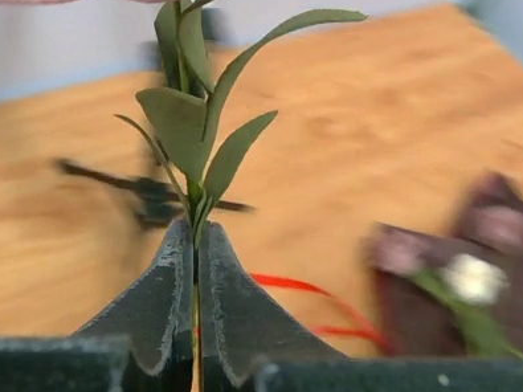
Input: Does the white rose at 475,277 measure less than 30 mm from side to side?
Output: Nope
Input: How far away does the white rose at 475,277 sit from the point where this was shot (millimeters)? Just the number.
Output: 518
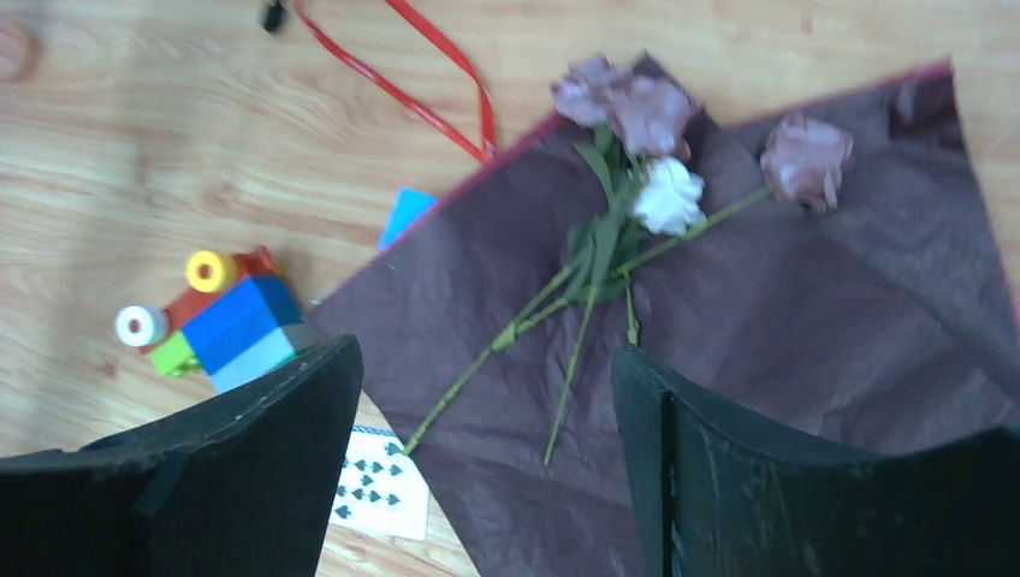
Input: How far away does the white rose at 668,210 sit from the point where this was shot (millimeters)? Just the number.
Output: 282
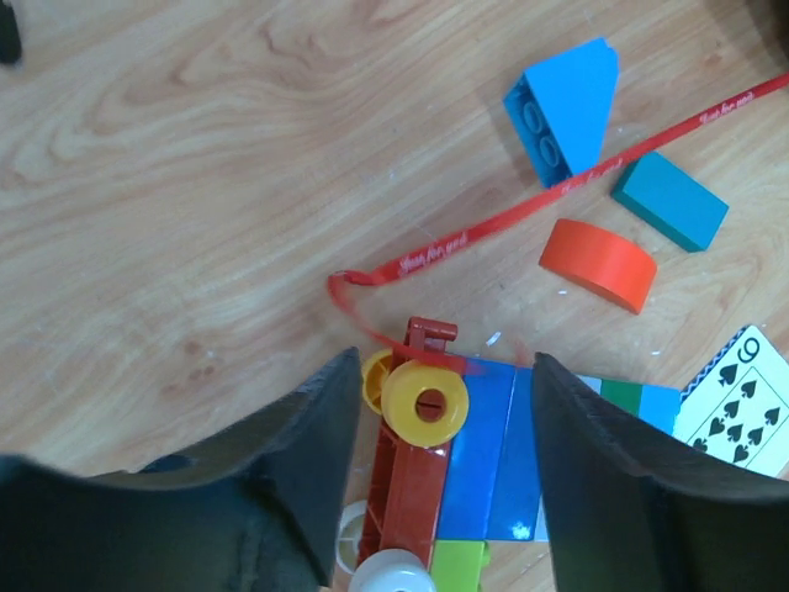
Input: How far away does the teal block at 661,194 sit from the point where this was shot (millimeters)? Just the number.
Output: 240
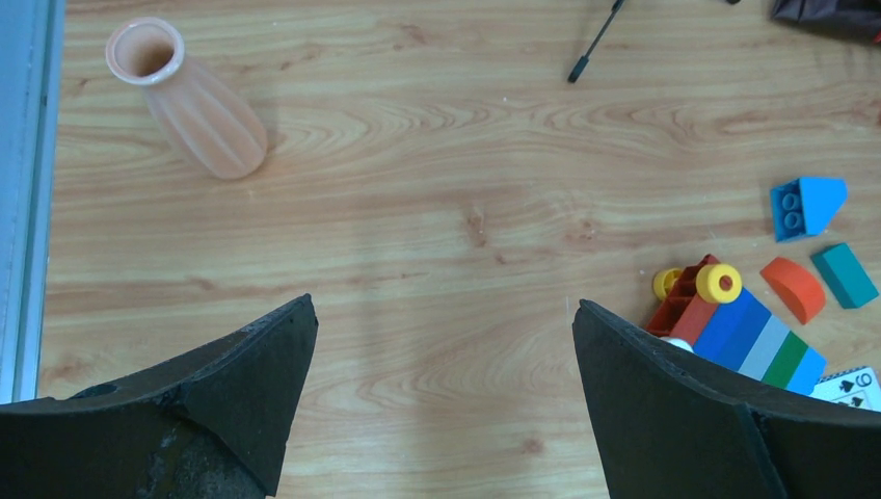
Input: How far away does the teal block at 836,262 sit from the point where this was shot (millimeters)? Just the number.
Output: 364
